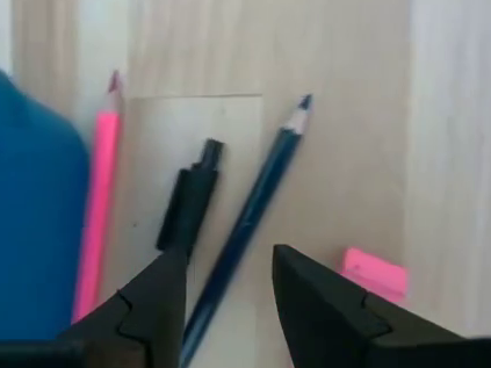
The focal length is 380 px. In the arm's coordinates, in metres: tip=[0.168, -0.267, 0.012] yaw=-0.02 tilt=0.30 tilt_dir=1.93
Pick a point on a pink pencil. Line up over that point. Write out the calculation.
Pink pencil: at (109, 117)
Going straight down, the gripper lands at: (233, 249)
Error right in the image ≈ -0.045 m
Error up in the image ≈ 0.046 m
Image right, in the arm's axes = (cos(yaw), sin(yaw)) = (cos(-0.02), sin(-0.02)) = (1.000, -0.020)
Image up, in the arm's axes = (-sin(yaw), cos(yaw)) = (0.020, 1.000)
Move = error right × image right + error up × image up = -0.045 × (1.000, -0.020) + 0.046 × (0.020, 1.000) = (-0.044, 0.047) m
Goal = tip + move = (0.168, -0.267) + (-0.044, 0.047) = (0.124, -0.220) m
Distance to move = √((-0.044)² + 0.047²) = 0.064 m
Lined up before moving (within 0.02 m)? 0.064 ≥ 0.02, so no
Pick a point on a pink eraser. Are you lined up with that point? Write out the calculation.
Pink eraser: at (381, 276)
Going straight down, the gripper lands at: (233, 249)
Error right in the image ≈ 0.049 m
Error up in the image ≈ -0.008 m
Image right, in the arm's axes = (cos(yaw), sin(yaw)) = (cos(-0.02), sin(-0.02)) = (1.000, -0.020)
Image up, in the arm's axes = (-sin(yaw), cos(yaw)) = (0.020, 1.000)
Move = error right × image right + error up × image up = 0.049 × (1.000, -0.020) + (-0.008) × (0.020, 1.000) = (0.049, -0.009) m
Goal = tip + move = (0.168, -0.267) + (0.049, -0.009) = (0.217, -0.276) m
Distance to move = √(0.049² + (-0.009)²) = 0.050 m
Lined up (within 0.02 m)? 0.050 ≥ 0.02, so no
